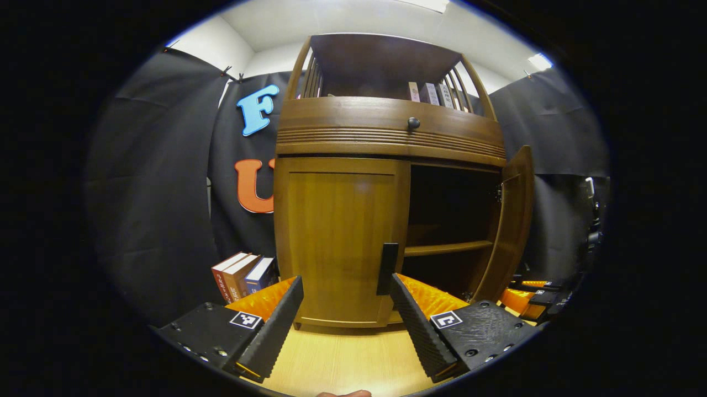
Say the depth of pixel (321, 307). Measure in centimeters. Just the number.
36.8

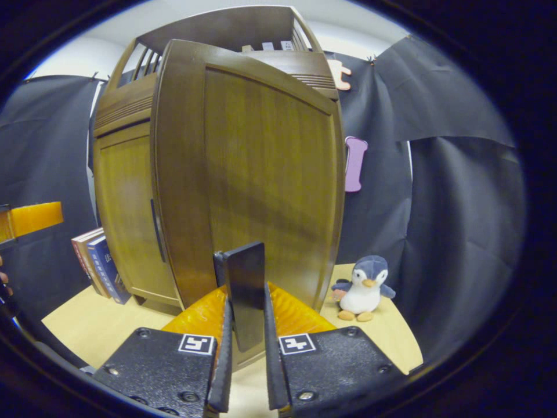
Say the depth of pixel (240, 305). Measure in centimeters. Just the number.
11.1

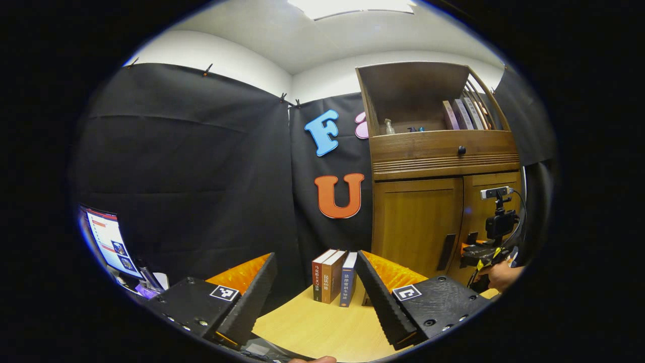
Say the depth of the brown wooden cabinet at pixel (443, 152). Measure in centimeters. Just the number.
34.9

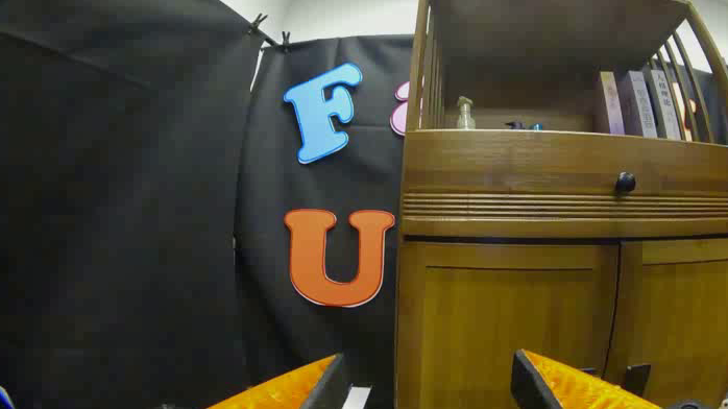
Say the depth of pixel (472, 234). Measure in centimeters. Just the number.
35.8

